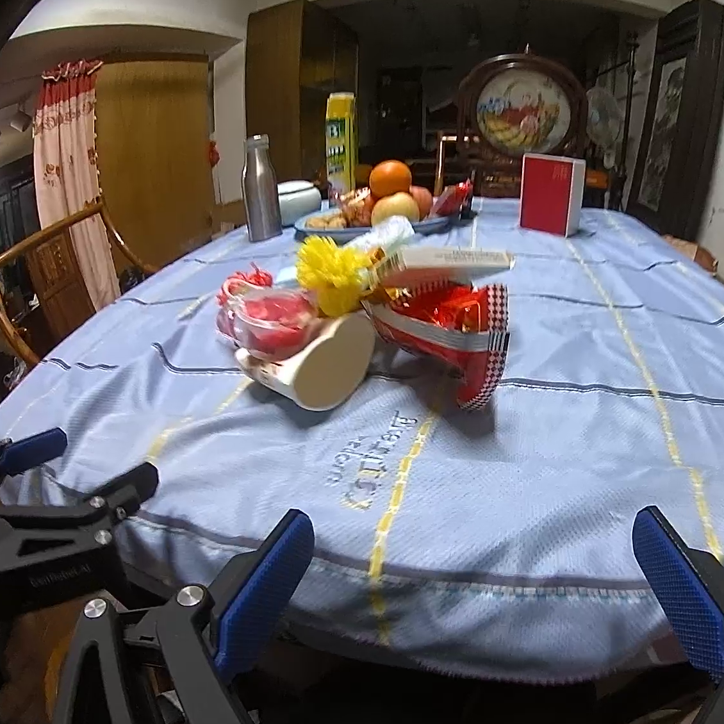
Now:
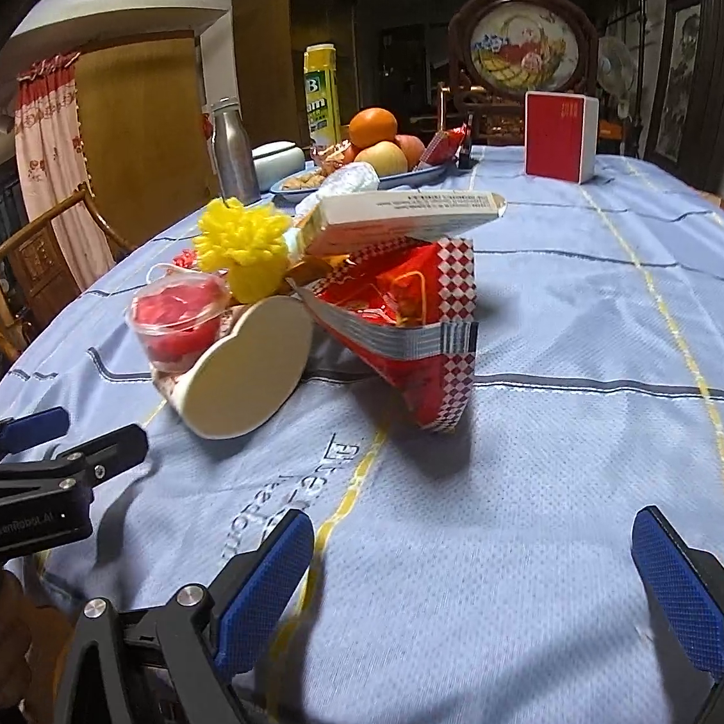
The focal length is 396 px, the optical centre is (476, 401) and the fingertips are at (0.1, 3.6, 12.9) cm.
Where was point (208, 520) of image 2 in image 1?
[312, 459]
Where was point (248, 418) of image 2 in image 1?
[333, 398]
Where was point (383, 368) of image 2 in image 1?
[451, 357]
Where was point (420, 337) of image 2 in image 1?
[476, 339]
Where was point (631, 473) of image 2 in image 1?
[601, 438]
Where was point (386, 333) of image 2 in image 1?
[458, 336]
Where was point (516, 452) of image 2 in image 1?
[525, 424]
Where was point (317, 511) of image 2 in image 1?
[396, 453]
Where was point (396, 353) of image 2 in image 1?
[463, 349]
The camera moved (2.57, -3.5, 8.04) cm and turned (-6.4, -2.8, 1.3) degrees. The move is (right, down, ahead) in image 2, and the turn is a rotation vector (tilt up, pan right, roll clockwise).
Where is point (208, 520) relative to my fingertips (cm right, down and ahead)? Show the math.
In image 1: (312, 459)
Lens distortion: too large to triangulate
Depth ≈ 12.1 cm
Right of the camera ≈ -10.3 cm
Down from the camera ≈ 4.5 cm
From the fingertips = (right, down, depth) - fingertips = (-10.3, 4.5, 12.1) - (0.1, 3.6, 12.9) = (-10.4, 0.9, -0.8) cm
Between the fingers? no
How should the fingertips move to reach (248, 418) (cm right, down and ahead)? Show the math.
In image 1: (333, 398)
Lens distortion: too large to triangulate
Depth ≈ 16.3 cm
Right of the camera ≈ -10.7 cm
Down from the camera ≈ 0.8 cm
From the fingertips = (right, down, depth) - fingertips = (-10.7, 0.8, 16.3) - (0.1, 3.6, 12.9) = (-10.8, -2.8, 3.4) cm
Between the fingers? no
